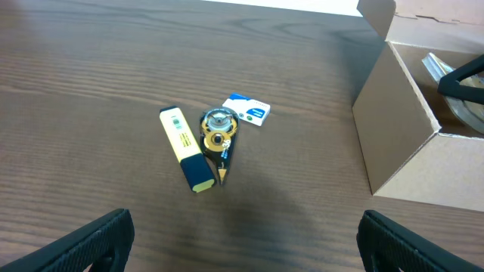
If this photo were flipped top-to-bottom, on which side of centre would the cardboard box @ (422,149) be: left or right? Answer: right
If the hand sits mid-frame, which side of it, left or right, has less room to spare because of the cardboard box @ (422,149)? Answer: right
